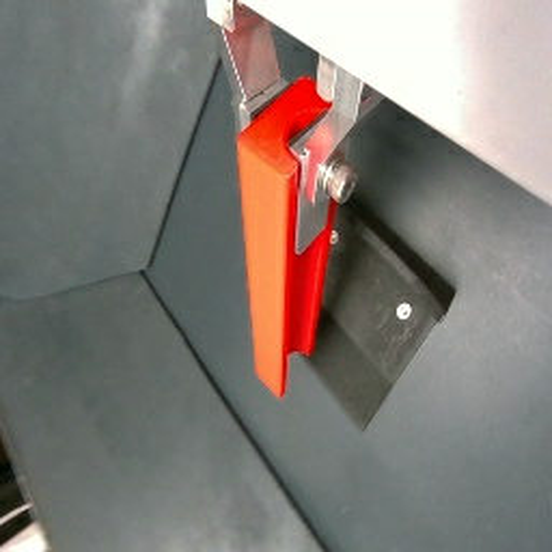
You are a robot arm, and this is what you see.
what's the real distance point (497, 507) to point (404, 343)
113mm
what's the real distance point (156, 52) to point (76, 203)
170mm
what's the real distance point (346, 305) to point (67, 87)
335mm
